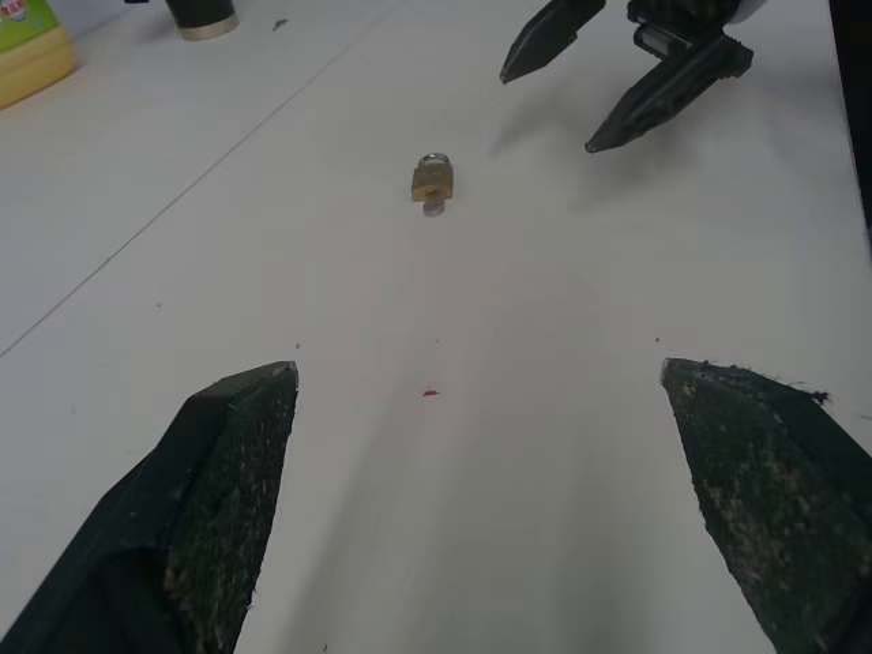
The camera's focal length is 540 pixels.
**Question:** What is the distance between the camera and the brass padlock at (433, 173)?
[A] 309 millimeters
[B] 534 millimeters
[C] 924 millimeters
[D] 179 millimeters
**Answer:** A

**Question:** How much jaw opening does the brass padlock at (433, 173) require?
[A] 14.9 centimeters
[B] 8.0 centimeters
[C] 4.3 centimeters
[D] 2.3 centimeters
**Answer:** D

